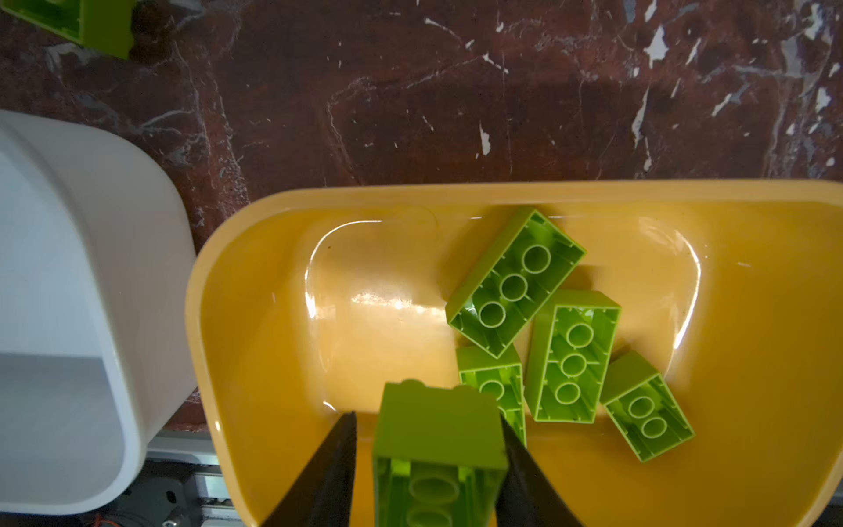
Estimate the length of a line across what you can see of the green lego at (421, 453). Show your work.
Actual size ≈ 3.2 cm
Opposite edges: (372, 453), (505, 453)
Apparent size = 505 - 372 = 133 px
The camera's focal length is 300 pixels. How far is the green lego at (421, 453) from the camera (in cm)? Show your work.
Depth = focal length * actual size / apparent size = 300 * 3.2 / 133 = 7.2 cm
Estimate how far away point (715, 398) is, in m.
0.15
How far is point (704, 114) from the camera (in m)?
0.14
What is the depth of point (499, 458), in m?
0.07
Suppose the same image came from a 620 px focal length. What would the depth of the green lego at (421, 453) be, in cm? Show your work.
Depth = focal length * actual size / apparent size = 620 * 3.2 / 133 = 14.9 cm
